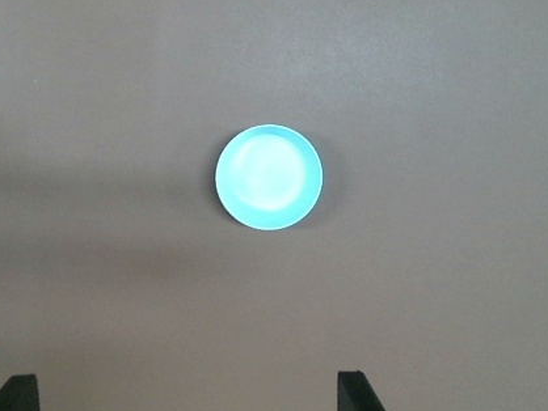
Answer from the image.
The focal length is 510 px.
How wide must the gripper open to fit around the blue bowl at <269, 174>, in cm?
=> 12.2 cm, roughly.
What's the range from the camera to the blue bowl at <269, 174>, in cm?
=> About 60.3 cm from the camera.
